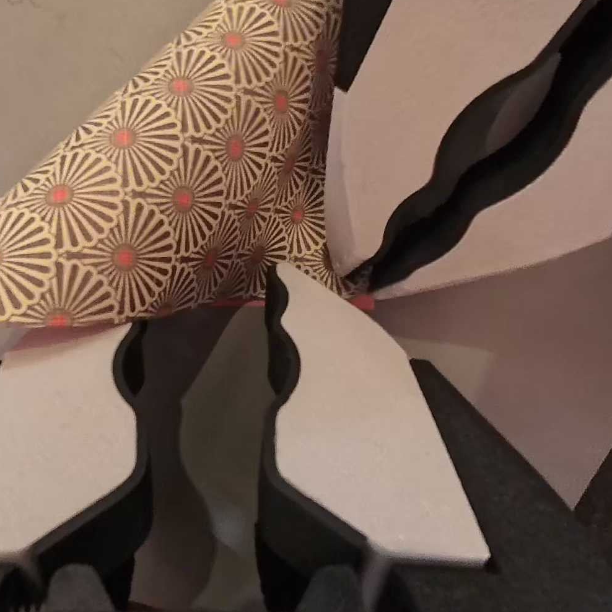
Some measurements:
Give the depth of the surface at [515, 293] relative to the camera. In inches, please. Depth: 6.3 inches.
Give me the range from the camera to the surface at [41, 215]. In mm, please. Somewhere near 89 millimetres.
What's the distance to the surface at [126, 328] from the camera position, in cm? I'd estimate 9.6 centimetres.
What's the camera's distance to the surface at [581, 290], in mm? Close to 163 millimetres.
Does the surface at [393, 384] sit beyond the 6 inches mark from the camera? no
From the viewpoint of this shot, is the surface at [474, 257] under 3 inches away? no
